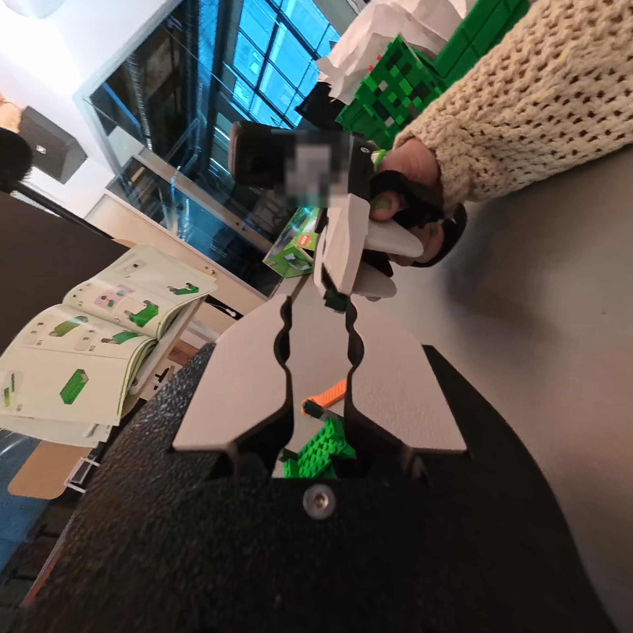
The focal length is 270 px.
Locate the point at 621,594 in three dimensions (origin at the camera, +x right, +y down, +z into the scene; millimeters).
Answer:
(103, 94, 89)

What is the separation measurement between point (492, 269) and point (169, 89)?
216.81 inches

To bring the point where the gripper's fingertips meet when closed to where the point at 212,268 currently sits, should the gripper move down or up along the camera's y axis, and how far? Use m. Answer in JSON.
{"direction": "up", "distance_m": 0.668}

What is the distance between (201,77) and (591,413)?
5.900 metres

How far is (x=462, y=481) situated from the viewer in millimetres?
56

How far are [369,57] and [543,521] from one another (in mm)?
568

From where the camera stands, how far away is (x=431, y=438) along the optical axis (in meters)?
0.064

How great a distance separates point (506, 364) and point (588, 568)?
0.089m

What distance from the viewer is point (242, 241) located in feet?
13.796

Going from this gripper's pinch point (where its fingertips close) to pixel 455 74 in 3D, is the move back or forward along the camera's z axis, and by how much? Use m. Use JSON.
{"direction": "forward", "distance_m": 0.242}

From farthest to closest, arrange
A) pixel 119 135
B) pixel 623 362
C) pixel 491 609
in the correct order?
pixel 119 135, pixel 623 362, pixel 491 609

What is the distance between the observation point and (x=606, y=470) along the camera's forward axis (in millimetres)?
107

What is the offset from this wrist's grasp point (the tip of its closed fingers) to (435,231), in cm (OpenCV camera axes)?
(9.0, -5.5, 5.7)

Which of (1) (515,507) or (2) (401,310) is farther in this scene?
(2) (401,310)

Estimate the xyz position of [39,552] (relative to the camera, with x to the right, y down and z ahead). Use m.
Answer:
(-3.244, 2.762, 3.109)

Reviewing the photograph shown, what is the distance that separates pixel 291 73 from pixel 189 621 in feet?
19.126

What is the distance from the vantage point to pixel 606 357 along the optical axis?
12.5 cm

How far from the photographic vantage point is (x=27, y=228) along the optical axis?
504mm

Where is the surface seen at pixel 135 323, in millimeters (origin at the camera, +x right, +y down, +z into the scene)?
(-316, 13, 462)

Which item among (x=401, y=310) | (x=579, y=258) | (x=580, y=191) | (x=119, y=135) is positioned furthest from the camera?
(x=119, y=135)

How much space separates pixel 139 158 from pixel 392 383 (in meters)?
4.402

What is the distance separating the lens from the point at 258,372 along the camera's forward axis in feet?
0.270

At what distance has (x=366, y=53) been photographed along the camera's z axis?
0.403 metres

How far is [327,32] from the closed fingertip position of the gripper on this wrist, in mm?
5182

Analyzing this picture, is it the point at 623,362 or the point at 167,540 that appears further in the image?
the point at 623,362

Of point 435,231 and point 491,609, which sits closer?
point 491,609

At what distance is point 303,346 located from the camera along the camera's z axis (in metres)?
0.401
